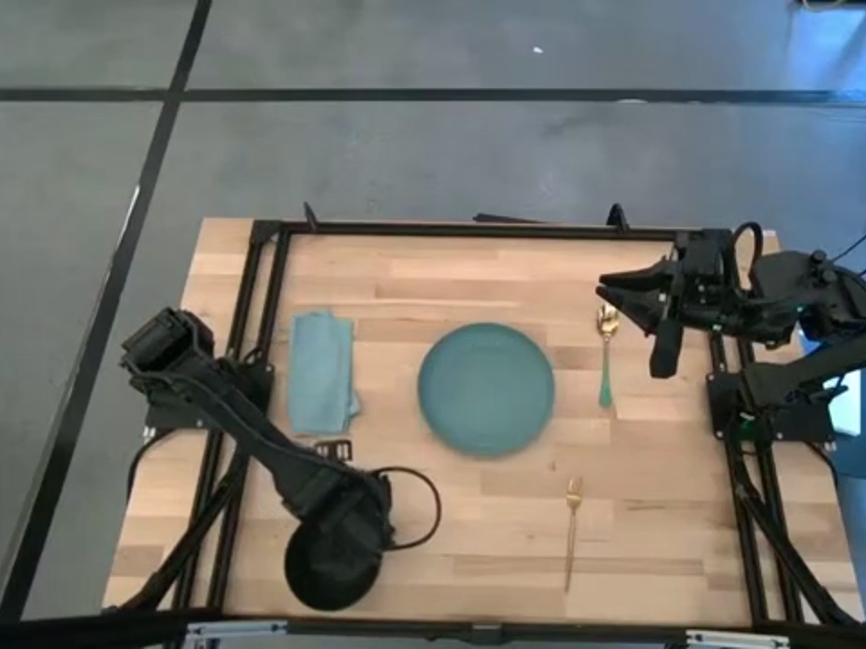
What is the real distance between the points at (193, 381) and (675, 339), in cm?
51.7
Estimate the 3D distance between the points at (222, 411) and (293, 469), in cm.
10.2
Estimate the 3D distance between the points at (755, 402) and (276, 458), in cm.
72.1
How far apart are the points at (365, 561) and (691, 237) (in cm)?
55.9
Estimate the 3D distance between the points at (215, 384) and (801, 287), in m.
0.61
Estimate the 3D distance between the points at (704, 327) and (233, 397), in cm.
53.2
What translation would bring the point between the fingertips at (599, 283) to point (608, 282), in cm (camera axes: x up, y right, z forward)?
0.3, 1.2, 0.5
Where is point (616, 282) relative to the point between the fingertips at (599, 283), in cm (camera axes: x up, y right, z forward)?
0.2, 2.0, 0.2
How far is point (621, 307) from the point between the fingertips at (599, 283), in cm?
3.8
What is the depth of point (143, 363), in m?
0.66
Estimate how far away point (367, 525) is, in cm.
70.3
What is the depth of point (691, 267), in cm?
59.0
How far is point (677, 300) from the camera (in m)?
0.66
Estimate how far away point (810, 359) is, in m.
0.86
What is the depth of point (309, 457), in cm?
66.5
